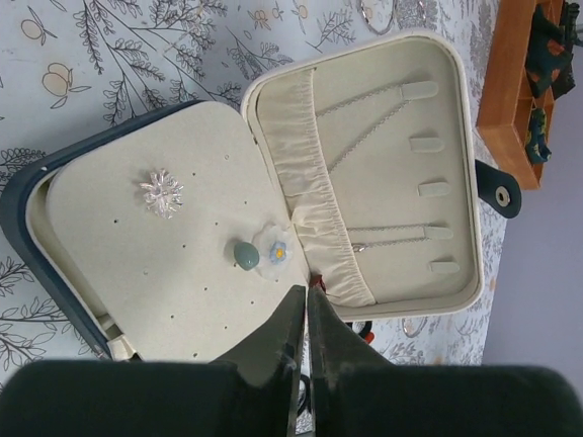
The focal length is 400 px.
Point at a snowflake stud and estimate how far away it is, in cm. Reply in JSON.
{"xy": [163, 191], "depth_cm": 16.6}
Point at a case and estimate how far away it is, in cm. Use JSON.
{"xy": [352, 146], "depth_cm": 20.8}
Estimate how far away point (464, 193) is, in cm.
20.3
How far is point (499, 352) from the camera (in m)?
0.793
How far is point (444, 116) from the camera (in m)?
0.185
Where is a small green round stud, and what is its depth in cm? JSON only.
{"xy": [246, 255], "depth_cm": 19.6}
